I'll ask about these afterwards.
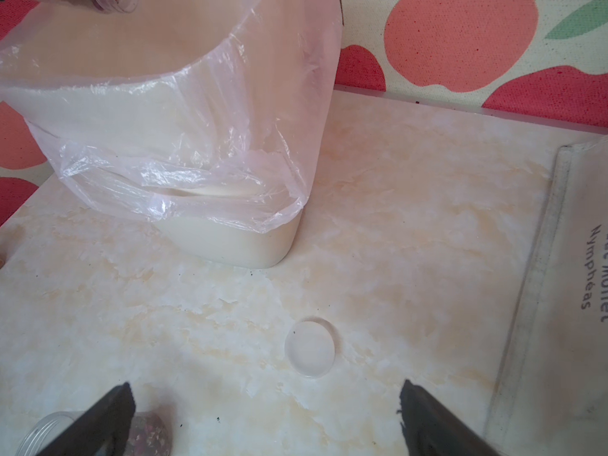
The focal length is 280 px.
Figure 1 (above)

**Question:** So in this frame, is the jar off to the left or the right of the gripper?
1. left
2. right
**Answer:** 1. left

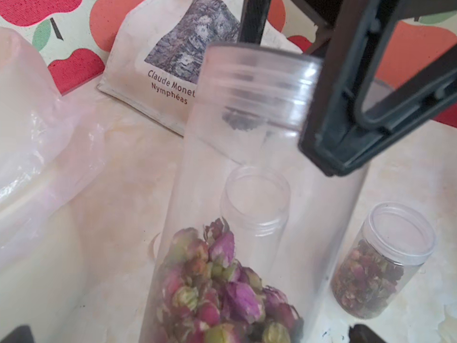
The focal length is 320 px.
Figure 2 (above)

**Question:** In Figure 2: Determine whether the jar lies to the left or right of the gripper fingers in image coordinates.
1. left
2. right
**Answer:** 2. right

